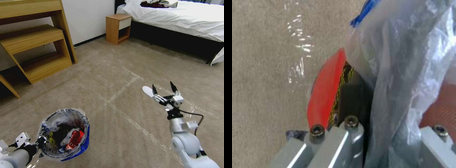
Pixel (292,37) has a depth from the camera of 17 inches.
From the lens, pixel (234,96) is about 15 inches away.
Going straight from pixel (292,37) to pixel (234,80) covers 6 inches.
In camera coordinates, pixel (302,15) has a depth of 17 inches.
From where the picture was taken, pixel (234,80) is about 15 inches away.
